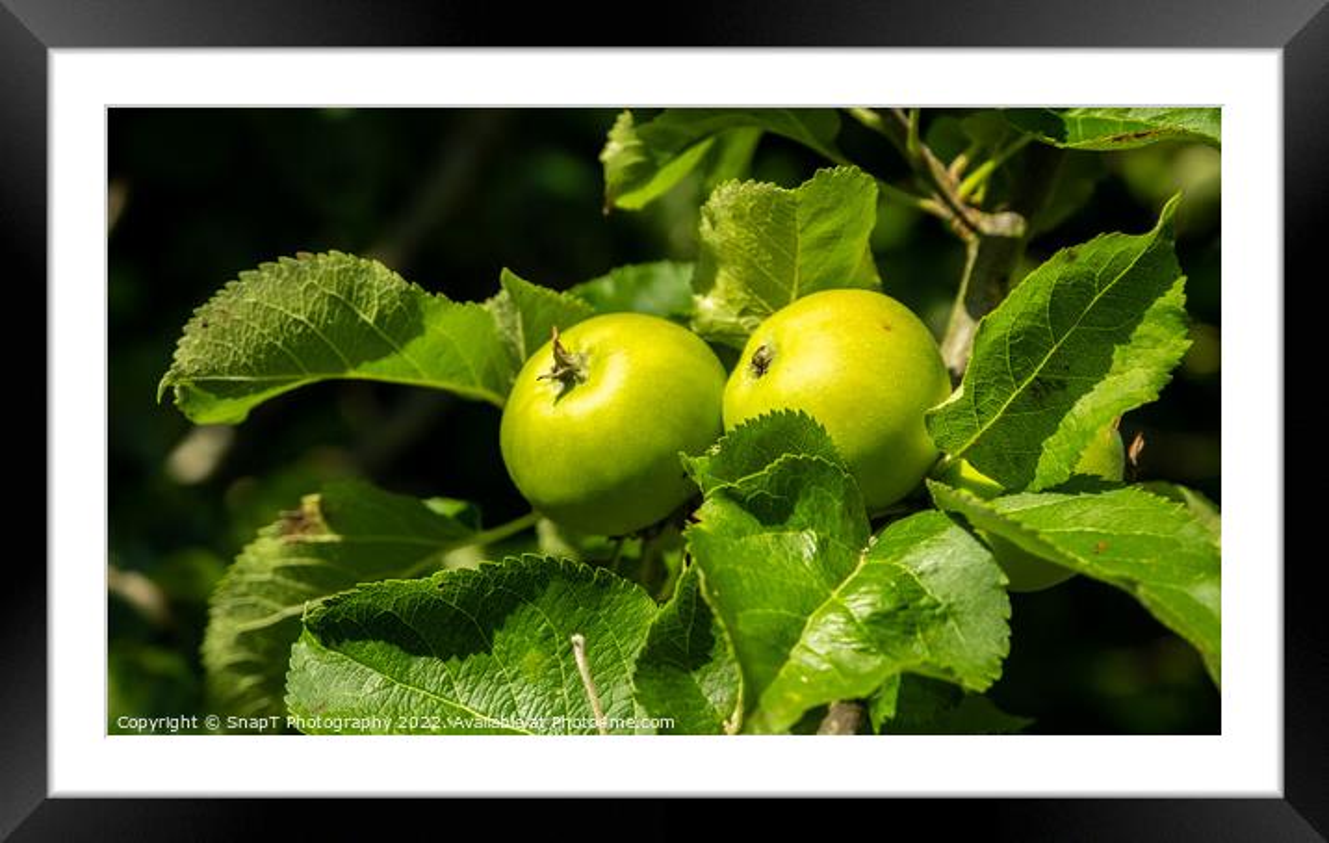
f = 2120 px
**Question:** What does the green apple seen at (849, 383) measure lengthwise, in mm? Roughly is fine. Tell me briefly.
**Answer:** Maybe 55 millimeters.

